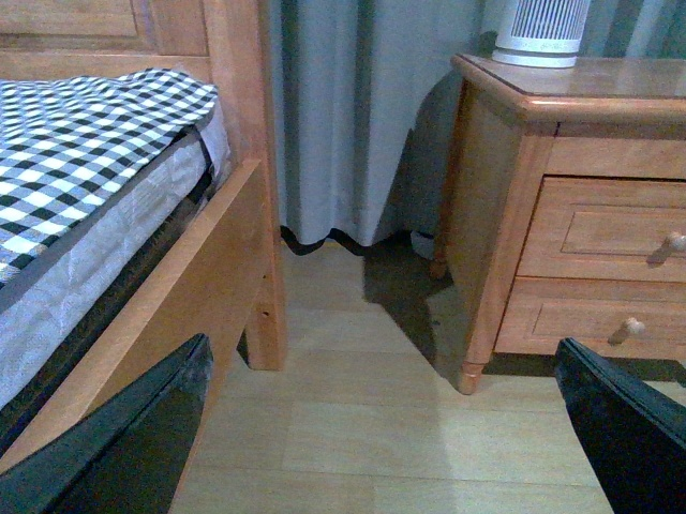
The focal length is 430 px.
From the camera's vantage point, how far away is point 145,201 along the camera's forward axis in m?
0.32

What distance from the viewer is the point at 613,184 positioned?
1.646 feet

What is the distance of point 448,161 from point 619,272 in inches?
14.51

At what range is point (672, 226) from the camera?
0.53 metres

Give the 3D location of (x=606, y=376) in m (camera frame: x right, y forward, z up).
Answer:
(0.052, 0.083, -0.022)

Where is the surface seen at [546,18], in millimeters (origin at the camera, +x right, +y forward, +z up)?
(296, 616, 356)

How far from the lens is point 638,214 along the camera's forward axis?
1.705ft

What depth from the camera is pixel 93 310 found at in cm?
26.4

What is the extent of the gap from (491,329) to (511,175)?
23.5 centimetres

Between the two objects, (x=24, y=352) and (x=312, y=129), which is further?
(x=312, y=129)

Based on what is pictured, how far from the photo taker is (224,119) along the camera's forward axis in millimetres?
511

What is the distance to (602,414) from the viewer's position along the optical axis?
0.273 ft

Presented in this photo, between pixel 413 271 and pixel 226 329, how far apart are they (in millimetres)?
701

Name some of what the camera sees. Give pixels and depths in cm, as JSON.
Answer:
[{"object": "checked mattress", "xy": [87, 150], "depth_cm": 29.5}]

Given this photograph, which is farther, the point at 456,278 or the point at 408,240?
the point at 408,240

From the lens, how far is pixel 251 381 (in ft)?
2.38

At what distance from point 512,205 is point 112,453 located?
0.52 metres

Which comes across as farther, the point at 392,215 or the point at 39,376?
the point at 392,215
